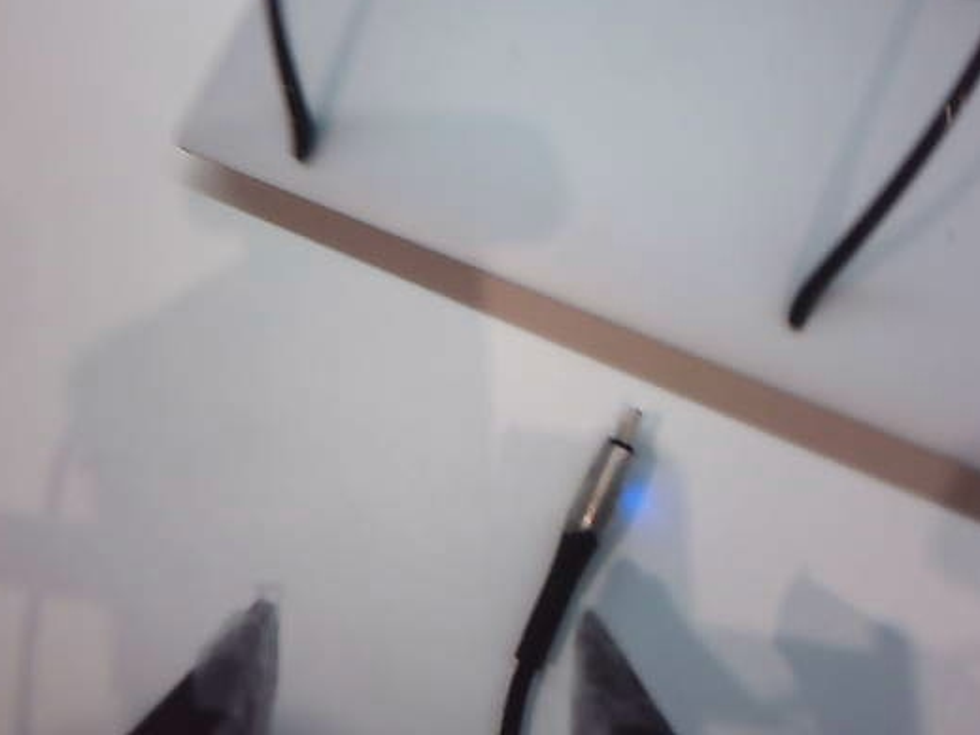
How far to the left or right of where the gripper is pointing is the plug located at 603,480? Reply in plain English. It comes to 28 mm right.
Forward gap along the tool axis between gripper tips and the plug located at 603,480? Reply in plain English. 66 mm ahead.
